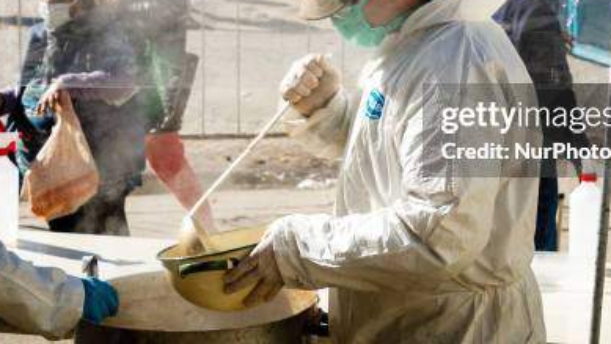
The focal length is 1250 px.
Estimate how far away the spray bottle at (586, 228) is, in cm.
413.3
